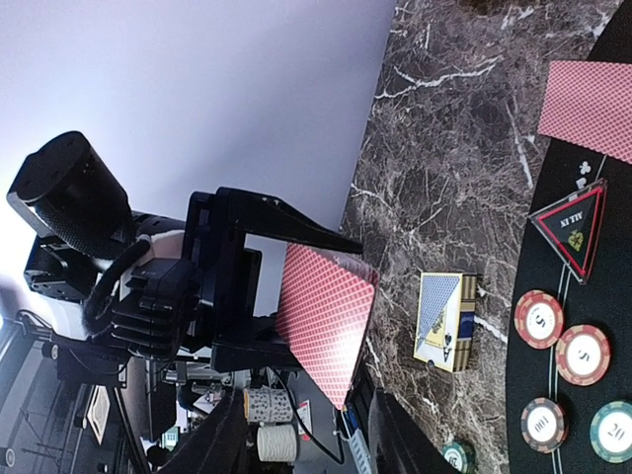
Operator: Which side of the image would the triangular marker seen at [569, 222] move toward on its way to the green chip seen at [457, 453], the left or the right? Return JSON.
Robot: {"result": "left"}
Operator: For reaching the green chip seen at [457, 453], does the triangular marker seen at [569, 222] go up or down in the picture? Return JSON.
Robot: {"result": "down"}
